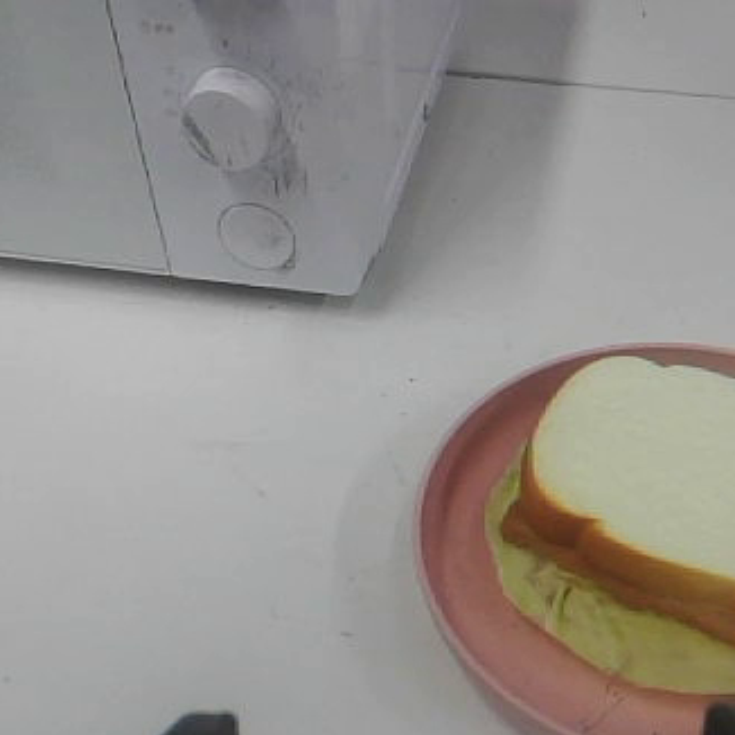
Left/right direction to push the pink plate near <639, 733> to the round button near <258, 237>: left.
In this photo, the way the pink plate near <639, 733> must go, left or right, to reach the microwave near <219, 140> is left.
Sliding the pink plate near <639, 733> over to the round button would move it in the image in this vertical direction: up.
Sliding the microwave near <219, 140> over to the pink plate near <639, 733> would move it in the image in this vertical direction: down.
